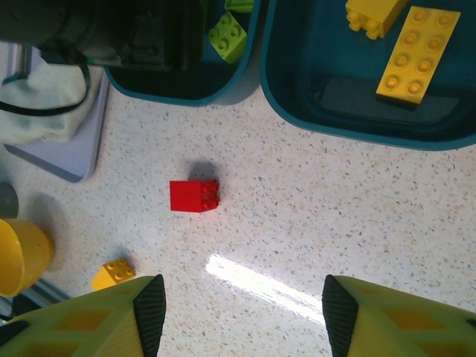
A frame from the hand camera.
(1) Poking the yellow brick seen at (x=116, y=271) so it moves away from the image's vertical centre line: right or left side?
Solution: Right.
(2) If the yellow brick seen at (x=116, y=271) were moved halfway toward the red lego seen at (x=190, y=196), would it then be left of the red lego seen at (x=190, y=196) in the camera's view?
Solution: Yes.
(3) Which way, left or right, should a helper shove the red lego seen at (x=190, y=196), as seen by the camera, so the gap between it and the gripper shrinks?
Solution: Right.
(4) If you ran a tape measure from the lens to each object, which of the yellow brick seen at (x=116, y=271) or the yellow-orange lego seen at (x=428, y=27) would give the larger reading?
Solution: The yellow brick.
(5) Is the yellow-orange lego seen at (x=428, y=27) closer to the image's left edge than to its right edge?
Solution: No.
(6) Turn the image a quarter turn counterclockwise. Which of the red lego seen at (x=190, y=196) or the yellow-orange lego seen at (x=428, y=27) would then be further right?
Solution: The red lego.
